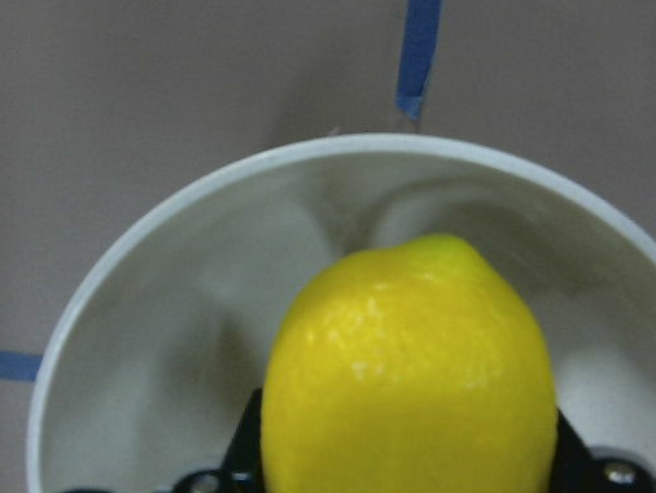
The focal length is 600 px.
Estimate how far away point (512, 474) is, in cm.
11.5
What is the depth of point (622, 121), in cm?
18.1
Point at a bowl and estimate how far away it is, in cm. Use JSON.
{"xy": [161, 340], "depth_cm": 16.1}
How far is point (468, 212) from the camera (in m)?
0.169
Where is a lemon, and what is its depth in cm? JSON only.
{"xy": [409, 385], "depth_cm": 11.1}
